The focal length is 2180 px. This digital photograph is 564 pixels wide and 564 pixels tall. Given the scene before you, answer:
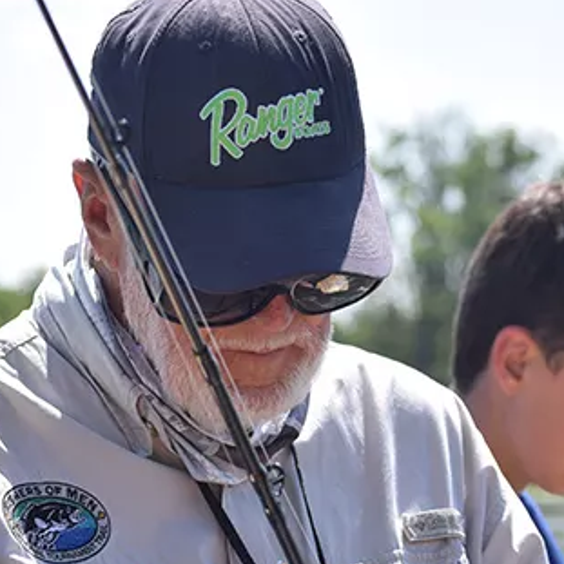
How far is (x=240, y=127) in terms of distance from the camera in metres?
2.54

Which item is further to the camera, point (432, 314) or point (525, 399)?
point (432, 314)

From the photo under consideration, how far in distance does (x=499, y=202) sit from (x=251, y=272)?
69.0 m

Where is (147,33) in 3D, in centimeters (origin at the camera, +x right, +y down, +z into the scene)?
(-16, -29, 258)

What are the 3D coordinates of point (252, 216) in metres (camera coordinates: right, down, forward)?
(-0.03, -0.08, 2.52)

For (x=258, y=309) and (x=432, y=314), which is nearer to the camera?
(x=258, y=309)

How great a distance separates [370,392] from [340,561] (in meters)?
0.27

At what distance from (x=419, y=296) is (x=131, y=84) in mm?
65727

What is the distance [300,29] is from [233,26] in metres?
0.09

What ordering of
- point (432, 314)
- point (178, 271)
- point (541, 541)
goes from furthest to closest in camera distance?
point (432, 314) → point (541, 541) → point (178, 271)

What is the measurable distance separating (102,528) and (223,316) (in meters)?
0.29

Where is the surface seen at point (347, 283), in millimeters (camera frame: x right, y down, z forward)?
(76, 2, 2558)

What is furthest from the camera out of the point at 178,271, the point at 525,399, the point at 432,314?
the point at 432,314

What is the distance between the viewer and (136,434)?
2600 millimetres

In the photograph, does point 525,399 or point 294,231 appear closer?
point 294,231

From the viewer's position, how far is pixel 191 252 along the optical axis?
98.5 inches

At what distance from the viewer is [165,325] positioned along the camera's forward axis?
99.9 inches

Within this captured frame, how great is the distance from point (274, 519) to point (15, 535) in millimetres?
294

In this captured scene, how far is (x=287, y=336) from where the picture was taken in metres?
2.56

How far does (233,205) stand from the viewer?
253cm

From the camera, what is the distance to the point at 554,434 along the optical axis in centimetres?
386

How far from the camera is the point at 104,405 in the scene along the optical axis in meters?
2.60

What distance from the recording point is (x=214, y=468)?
8.55ft
